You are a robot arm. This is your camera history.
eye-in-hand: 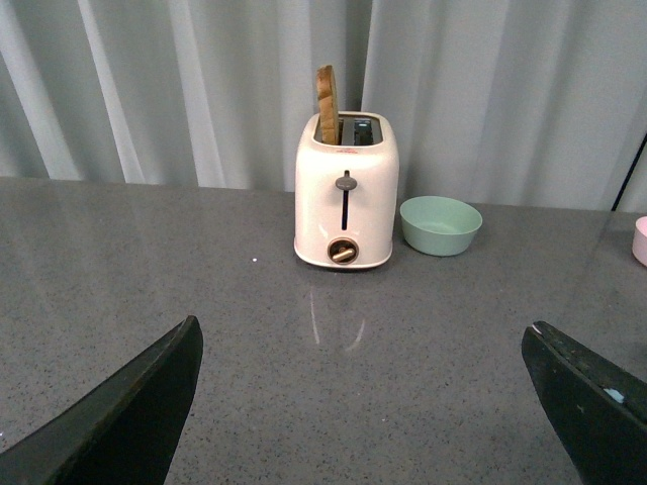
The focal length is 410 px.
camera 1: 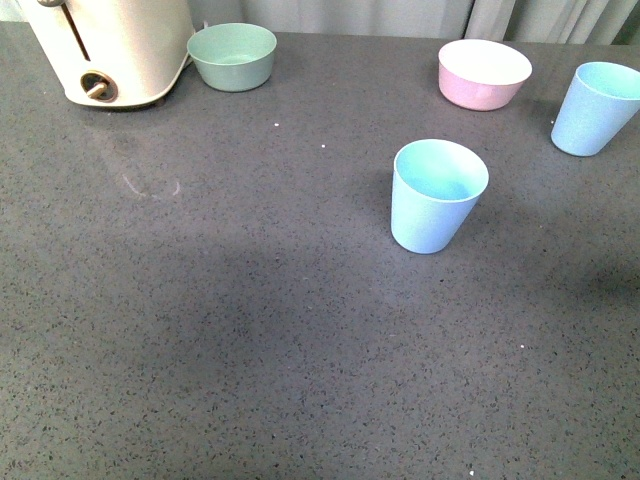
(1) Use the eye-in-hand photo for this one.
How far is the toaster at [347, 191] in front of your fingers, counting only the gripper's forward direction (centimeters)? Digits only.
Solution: 35.9
